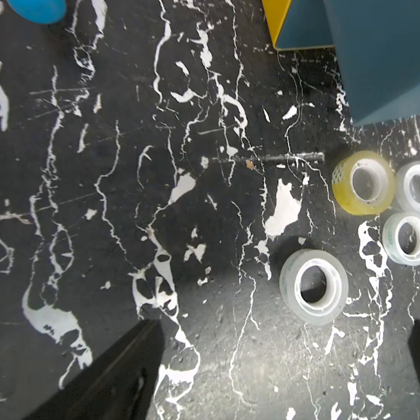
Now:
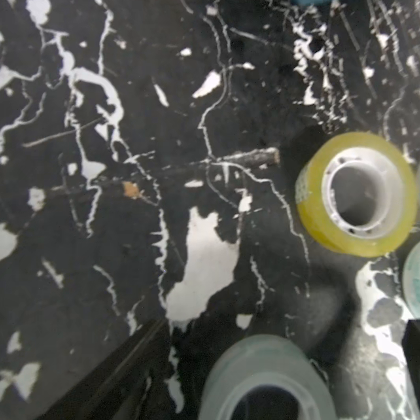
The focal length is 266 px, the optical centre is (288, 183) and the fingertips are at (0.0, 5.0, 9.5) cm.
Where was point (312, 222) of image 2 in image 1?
[343, 193]
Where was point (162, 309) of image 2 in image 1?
[263, 228]
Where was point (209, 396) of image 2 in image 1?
[286, 273]
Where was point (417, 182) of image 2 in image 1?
[395, 182]
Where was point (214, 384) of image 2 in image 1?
[288, 267]
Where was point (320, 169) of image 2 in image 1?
[350, 167]
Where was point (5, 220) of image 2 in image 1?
[190, 171]
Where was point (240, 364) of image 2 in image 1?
[302, 256]
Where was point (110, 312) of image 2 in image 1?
[238, 226]
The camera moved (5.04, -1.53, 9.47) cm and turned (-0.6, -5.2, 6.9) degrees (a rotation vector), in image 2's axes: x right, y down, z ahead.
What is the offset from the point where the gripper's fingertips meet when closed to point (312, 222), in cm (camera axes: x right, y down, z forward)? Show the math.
In image 1: (343, 193)
Lens distortion: small
Corrected for the turn = (343, 193) rotated by (0.6, 5.2, -6.9) degrees = (369, 182)
Disparity in x = 369 - 312 = 57 px
Pixels from centre = 369 - 288 = 81 px
Depth = (focal length * move right - pixels from centre * move ahead) / disparity = (266 * 5.04 - 81 * 9.47) / 57 = (1340.64 - 767.07) / 57 = 573.57 / 57 = 10.1 cm
Right of the camera = (x - centre x) * depth / focal length = (312 - 288) * 10.1 / 266 = 0.9 cm
Down from the camera = (y - centre y) * depth / focal length = (222 - 183) * 10.1 / 266 = 1.5 cm
Offset = (right, down, depth) - fingertips = (0.9, 1.5, 10.1) - (0.0, 5.0, 9.5) = (0.9, -3.5, 0.6) cm
Between the fingers? no
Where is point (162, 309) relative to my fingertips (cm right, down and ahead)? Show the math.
In image 1: (263, 228)
Lens distortion: small
Corrected for the turn = (263, 228) rotated by (0.6, 5.2, -6.9) degrees = (293, 226)
Disparity in x = 293 - 162 = 131 px
Pixels from centre = 293 - 288 = 5 px
Depth = (focal length * move right - pixels from centre * move ahead) / disparity = (266 * 5.04 - 5 * 9.47) / 131 = (1340.64 - 47.35) / 131 = 1293.29 / 131 = 9.9 cm
Right of the camera: about -4.7 cm
Down from the camera: about 4.3 cm
Offset = (right, down, depth) - fingertips = (-4.7, 4.3, 9.9) - (0.0, 5.0, 9.5) = (-4.7, -0.7, 0.4) cm
Between the fingers? maybe
